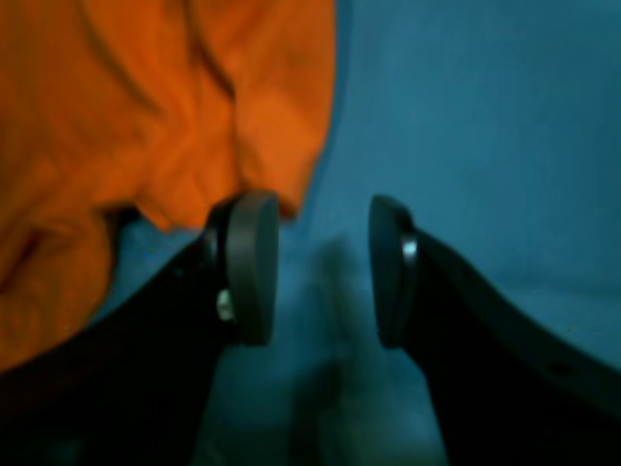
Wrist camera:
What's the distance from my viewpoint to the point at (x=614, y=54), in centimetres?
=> 11.5 centimetres
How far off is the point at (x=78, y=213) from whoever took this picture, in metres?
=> 0.218 metres
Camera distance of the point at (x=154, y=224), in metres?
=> 0.202 metres
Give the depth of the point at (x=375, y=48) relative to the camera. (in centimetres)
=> 14.8 centimetres
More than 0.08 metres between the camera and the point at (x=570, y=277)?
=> yes
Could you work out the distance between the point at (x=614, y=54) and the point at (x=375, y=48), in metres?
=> 0.084 metres
